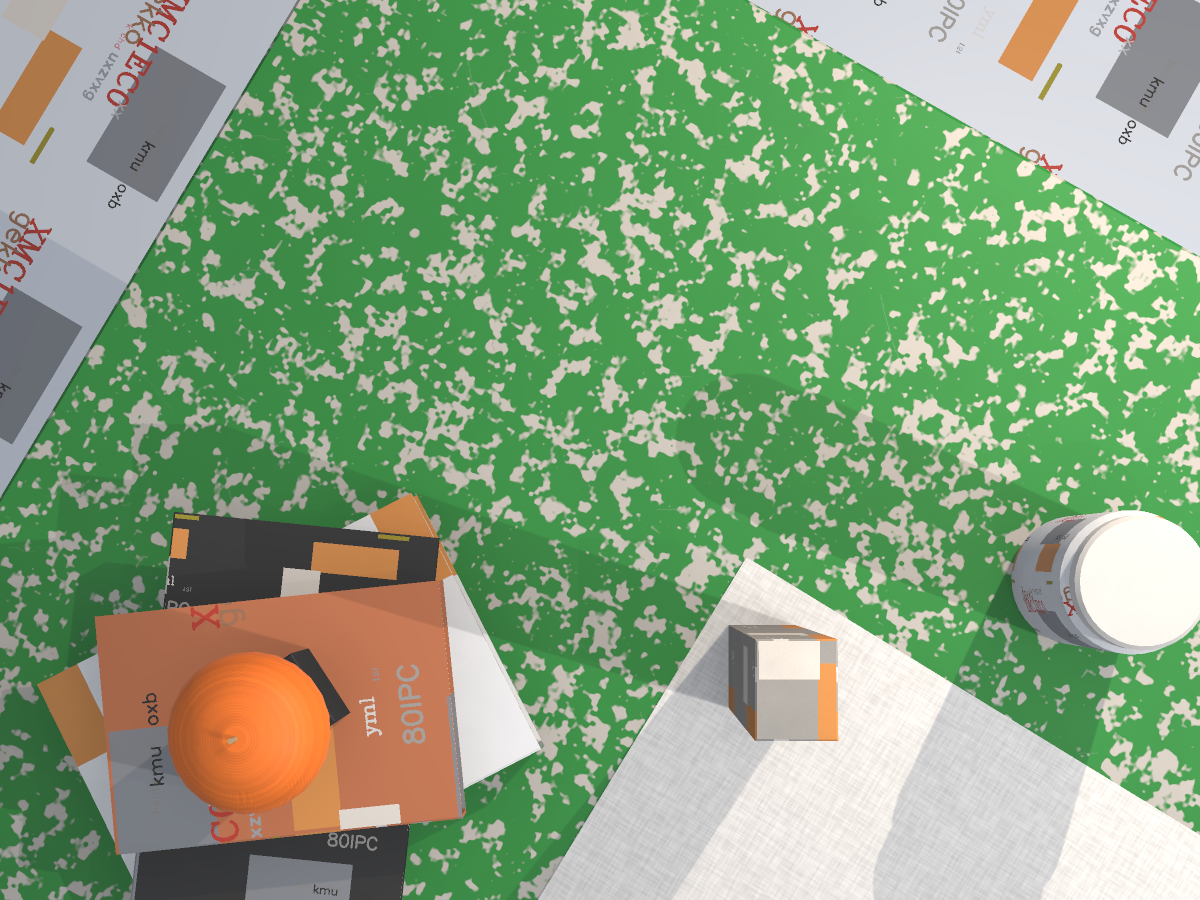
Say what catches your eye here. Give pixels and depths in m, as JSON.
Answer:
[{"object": "jar", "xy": [1109, 581], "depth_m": 0.886}, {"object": "box", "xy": [783, 682], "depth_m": 0.828}]

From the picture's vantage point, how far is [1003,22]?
1715mm

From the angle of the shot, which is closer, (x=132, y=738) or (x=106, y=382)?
(x=132, y=738)

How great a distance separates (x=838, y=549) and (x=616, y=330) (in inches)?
6.60

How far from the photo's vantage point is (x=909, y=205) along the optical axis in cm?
103.4

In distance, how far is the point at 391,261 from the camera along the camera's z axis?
103.4 cm

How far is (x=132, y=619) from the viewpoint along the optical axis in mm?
958

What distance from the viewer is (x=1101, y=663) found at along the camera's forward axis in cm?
101.9

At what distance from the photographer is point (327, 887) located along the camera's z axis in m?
0.97

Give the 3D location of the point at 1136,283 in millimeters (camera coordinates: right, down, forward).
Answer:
(290, -90, 1031)

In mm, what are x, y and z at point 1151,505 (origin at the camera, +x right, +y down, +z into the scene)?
(296, 30, 1023)

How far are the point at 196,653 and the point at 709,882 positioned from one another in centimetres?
29.5

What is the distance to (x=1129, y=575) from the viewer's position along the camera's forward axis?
0.89m

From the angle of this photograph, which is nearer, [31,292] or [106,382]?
[106,382]

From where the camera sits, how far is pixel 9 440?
1.70m

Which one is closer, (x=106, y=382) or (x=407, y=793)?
(x=407, y=793)

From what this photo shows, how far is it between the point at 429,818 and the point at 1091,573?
1.129 feet

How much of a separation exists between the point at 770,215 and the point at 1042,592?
25.1 cm
